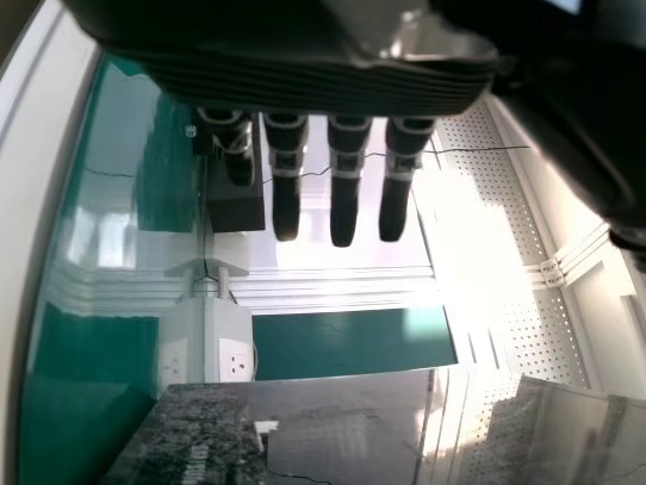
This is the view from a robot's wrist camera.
Prompt: Please determine how far apart the spot at pixel (57, 318) and the spot at pixel (25, 449) are.
[A] 0.050 meters [B] 0.078 meters
Response: A

Prompt: Please determine how far apart the spot at pixel (198, 455) and the spot at pixel (206, 480) are.
[A] 0.029 meters [B] 0.017 meters
Response: A

Prompt: Please determine how far apart the spot at pixel (29, 437) and the spot at pixel (41, 352) are.
Response: 0.029 meters

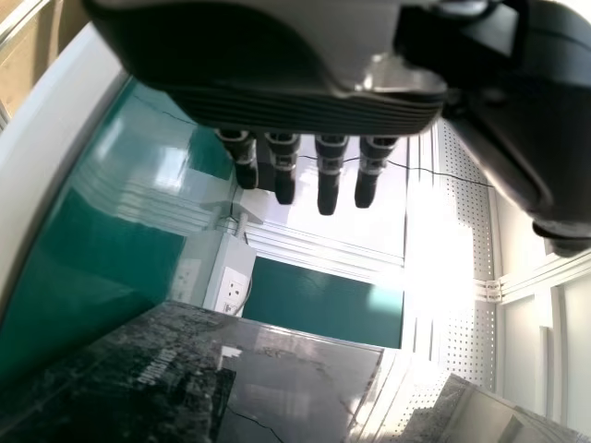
Prompt: Please determine how far apart the spot at pixel (104, 207) and the spot at pixel (149, 360) are.
[A] 0.078 meters [B] 0.134 meters [C] 0.229 meters [D] 0.392 meters
Response: A

Prompt: Please determine how far apart the spot at pixel (38, 358) and the spot at pixel (66, 368) are.
Response: 0.013 meters

Prompt: Please determine how far apart the spot at pixel (66, 258) and the spot at pixel (118, 194) are.
[A] 0.049 meters [B] 0.027 meters
Response: A

